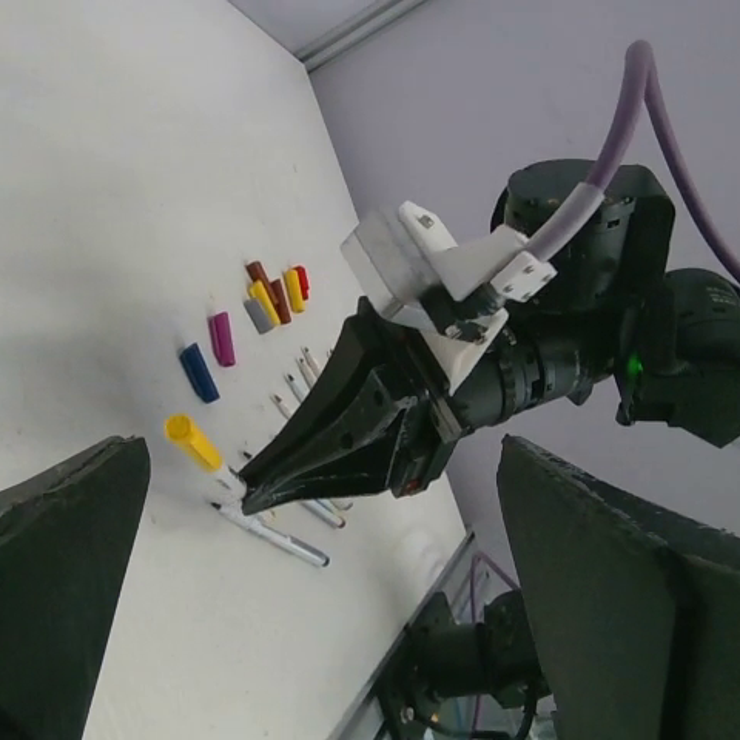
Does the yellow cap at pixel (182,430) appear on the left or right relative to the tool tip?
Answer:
left
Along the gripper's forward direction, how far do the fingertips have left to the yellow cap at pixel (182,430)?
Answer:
around 59 millimetres
